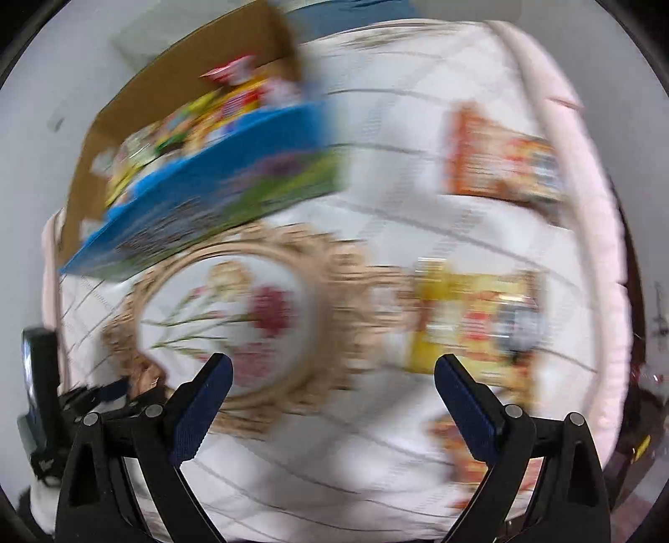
**For this photo, is pixel (135, 388) or pixel (500, 308) closer to the camera?
[a] pixel (135, 388)
[b] pixel (500, 308)**
b

**Could you estimate how much farther pixel (367, 186) is from the camera than pixel (531, 307)?
[a] 1.9 centimetres
[b] 8.6 centimetres
[c] 3.2 centimetres
[d] 5.2 centimetres**
d

**When you look at this picture and think about how far things are from the camera, which would you say is nearer, pixel (240, 434) or pixel (176, 188)?
[a] pixel (240, 434)
[b] pixel (176, 188)**
b

**How far away does pixel (458, 271) sit from the point where this was shot?
[a] 16.8 centimetres
[b] 5.5 centimetres
[c] 29.2 centimetres
[d] 9.6 centimetres**
a

